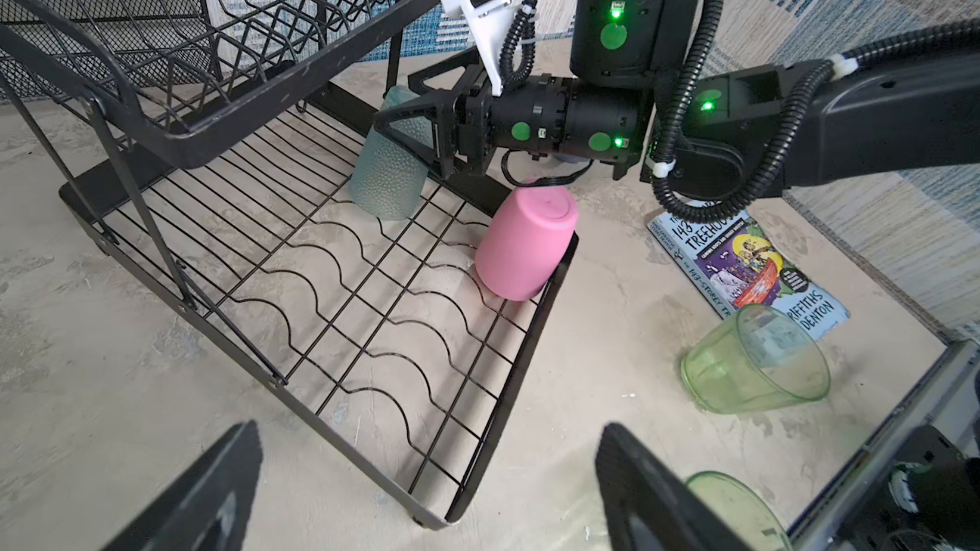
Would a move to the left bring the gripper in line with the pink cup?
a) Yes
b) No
b
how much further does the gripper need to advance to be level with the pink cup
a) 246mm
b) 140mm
a
